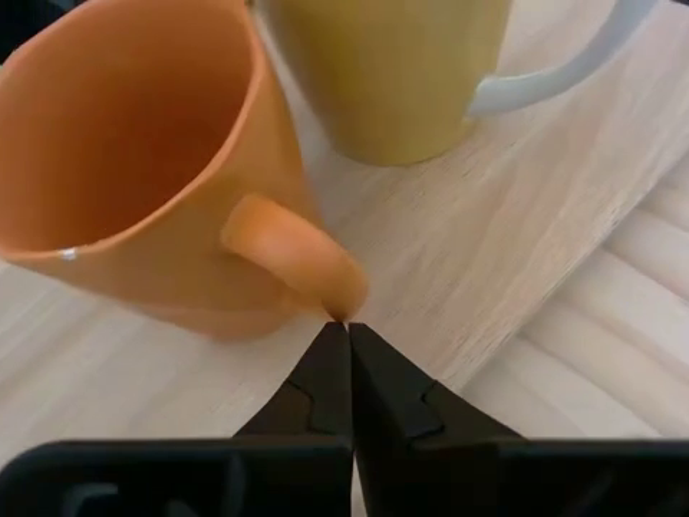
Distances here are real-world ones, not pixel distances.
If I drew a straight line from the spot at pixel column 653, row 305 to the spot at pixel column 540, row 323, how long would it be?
Straight line: 46 mm.

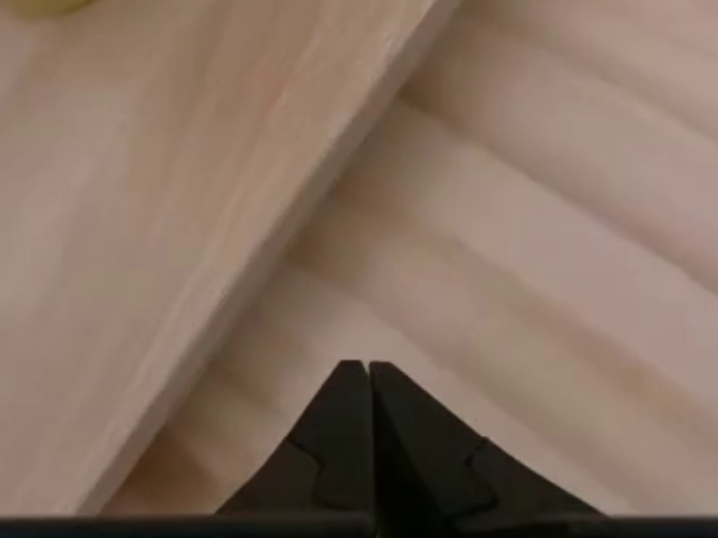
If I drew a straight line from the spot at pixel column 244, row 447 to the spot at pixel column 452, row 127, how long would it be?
Straight line: 105 mm.

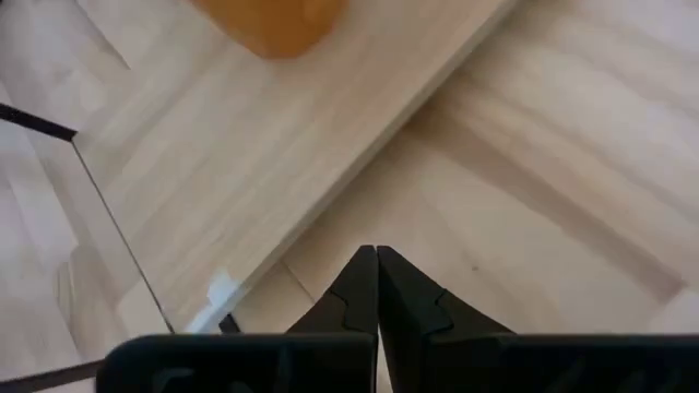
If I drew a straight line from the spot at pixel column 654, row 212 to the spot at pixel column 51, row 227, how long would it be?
Straight line: 477 mm.

